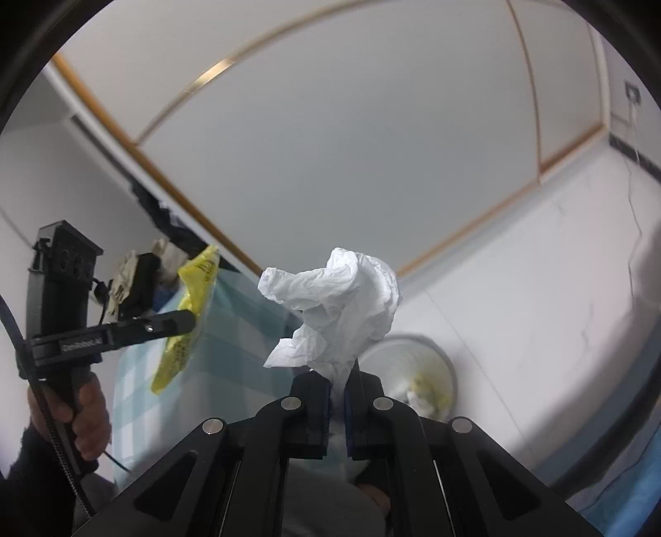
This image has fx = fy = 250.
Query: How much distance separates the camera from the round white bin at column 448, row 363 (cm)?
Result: 34.6cm
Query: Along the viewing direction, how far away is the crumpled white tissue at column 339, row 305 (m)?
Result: 0.100m
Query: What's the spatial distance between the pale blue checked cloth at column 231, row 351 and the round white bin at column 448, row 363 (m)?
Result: 0.340m
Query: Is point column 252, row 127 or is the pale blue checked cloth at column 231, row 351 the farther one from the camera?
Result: the pale blue checked cloth at column 231, row 351
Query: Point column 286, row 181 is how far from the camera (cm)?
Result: 36.4cm
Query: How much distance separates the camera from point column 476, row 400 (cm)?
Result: 46.6cm
